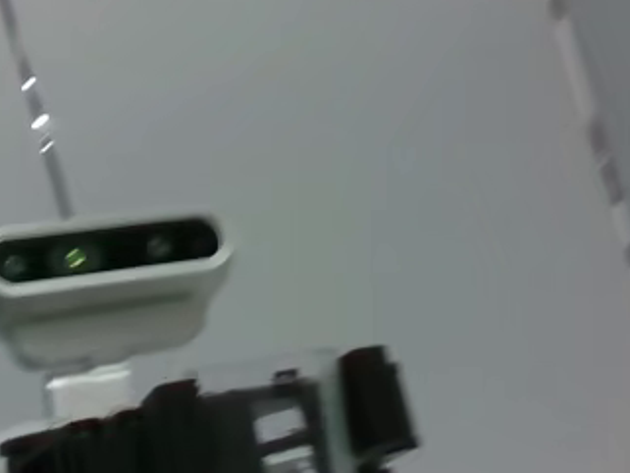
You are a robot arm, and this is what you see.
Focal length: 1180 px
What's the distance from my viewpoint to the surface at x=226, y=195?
Looks like 86.3 cm.

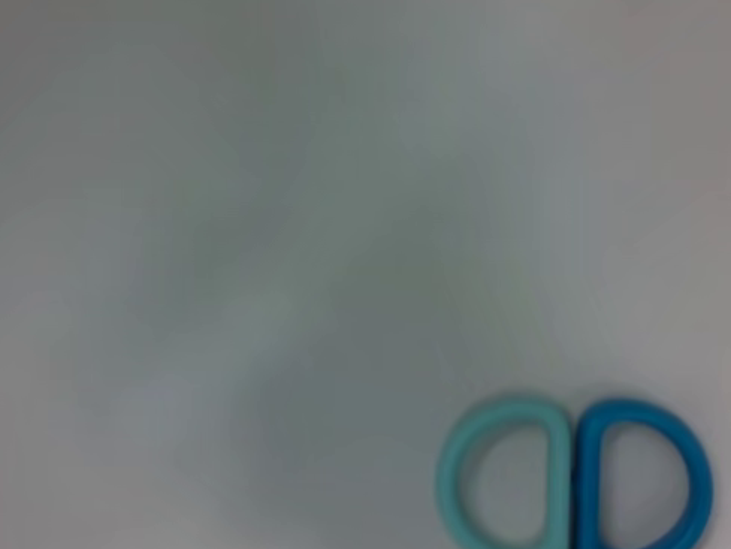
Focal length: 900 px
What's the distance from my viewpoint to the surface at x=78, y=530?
Looks like 19.5 cm.

